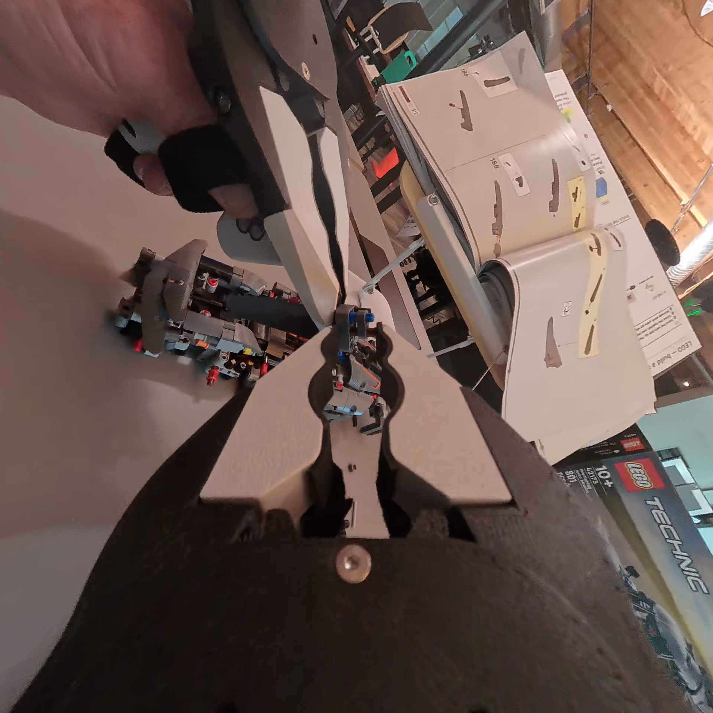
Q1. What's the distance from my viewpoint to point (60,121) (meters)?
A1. About 0.140 m.

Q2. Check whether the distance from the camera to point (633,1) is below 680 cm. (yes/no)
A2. yes

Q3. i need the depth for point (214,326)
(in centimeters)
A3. Roughly 21.0 cm from the viewpoint.

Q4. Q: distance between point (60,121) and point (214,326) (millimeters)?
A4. About 120 mm.

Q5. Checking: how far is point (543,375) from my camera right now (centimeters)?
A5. Looks like 34.3 cm.

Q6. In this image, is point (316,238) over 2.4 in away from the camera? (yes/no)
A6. yes

